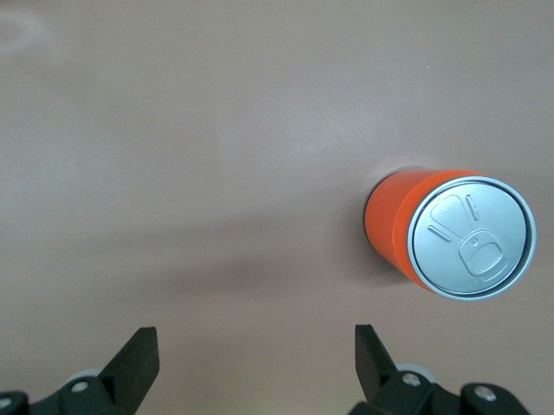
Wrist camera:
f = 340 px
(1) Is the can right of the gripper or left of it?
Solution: Right, no doubt.
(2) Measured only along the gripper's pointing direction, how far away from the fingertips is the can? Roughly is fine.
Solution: 26 cm ahead.
